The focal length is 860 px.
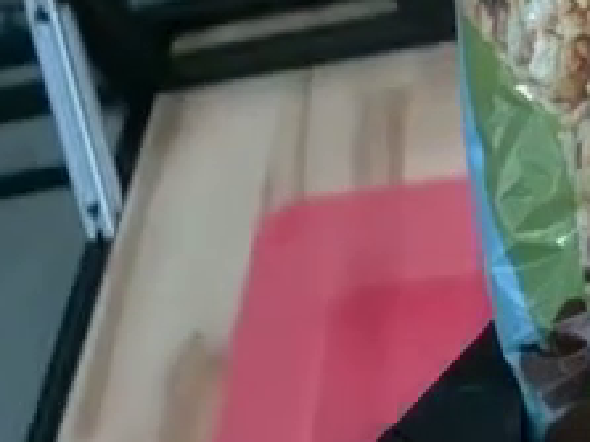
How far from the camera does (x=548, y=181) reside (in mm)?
77

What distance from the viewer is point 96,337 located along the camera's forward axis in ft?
1.730

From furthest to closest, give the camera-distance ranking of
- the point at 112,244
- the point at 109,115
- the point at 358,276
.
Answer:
the point at 109,115, the point at 112,244, the point at 358,276

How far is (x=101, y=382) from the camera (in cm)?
50.8

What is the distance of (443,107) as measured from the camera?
1.643ft

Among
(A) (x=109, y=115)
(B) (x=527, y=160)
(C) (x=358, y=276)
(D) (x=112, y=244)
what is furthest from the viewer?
(A) (x=109, y=115)

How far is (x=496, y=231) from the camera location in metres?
0.081

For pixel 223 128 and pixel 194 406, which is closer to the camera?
pixel 194 406

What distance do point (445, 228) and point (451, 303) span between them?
3.9 centimetres

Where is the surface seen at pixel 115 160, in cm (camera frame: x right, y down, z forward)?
(-11.2, -4.0, 60.4)

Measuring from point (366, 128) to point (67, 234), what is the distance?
250 mm

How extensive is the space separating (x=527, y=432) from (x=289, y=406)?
349 millimetres

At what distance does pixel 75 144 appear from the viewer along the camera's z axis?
56.2 centimetres

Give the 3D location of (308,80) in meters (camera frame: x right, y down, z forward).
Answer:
(0.011, -0.089, 0.562)

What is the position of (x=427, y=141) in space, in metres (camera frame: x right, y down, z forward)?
(0.076, -0.046, 0.491)

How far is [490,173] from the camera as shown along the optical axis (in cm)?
8.1

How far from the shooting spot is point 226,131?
57.1 cm

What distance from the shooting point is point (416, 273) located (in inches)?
17.45

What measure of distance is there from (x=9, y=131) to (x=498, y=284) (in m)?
0.636

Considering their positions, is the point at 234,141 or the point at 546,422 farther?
the point at 234,141

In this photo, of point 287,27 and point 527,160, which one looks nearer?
point 527,160

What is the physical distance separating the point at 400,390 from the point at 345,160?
6.02 inches

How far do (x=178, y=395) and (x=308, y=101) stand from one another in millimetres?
194
